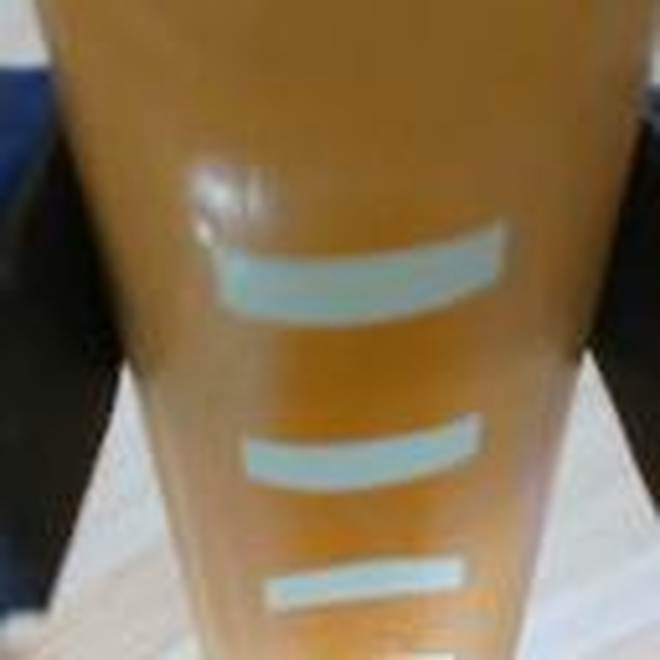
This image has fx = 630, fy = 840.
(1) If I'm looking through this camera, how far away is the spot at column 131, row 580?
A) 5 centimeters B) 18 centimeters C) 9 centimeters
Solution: B
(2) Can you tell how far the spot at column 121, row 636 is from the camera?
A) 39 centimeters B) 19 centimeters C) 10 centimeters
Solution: B
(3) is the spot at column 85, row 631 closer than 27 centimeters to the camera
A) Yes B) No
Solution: A
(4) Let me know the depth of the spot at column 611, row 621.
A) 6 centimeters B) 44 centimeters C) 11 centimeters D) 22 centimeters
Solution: D
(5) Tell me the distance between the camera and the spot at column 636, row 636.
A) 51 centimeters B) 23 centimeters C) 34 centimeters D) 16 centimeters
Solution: B
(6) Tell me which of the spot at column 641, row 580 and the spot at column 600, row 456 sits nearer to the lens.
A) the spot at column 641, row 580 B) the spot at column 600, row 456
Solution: B
